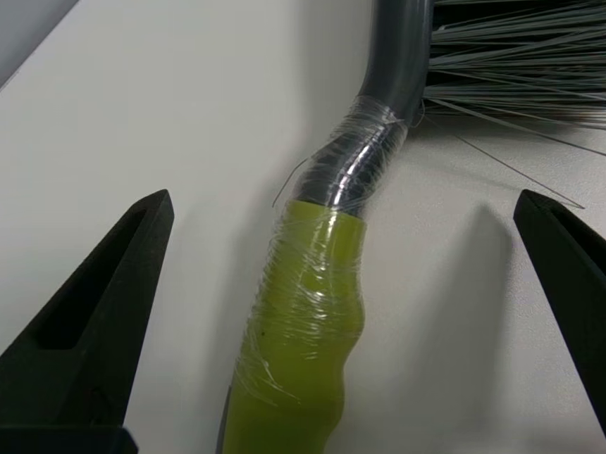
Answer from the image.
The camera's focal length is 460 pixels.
(1) Tell me the distance from the camera to the brush near x=309, y=319. In cm, please. Leave out the unit.
Solution: 10.7
(2) Estimate the distance between the camera and the spot at x=456, y=244. In cm, please. Leave out the unit.
Solution: 13.4
(3) Next, the distance between the brush near x=309, y=319 and the spot at x=214, y=281. In cm, please. Leave out the unit.
Solution: 4.7
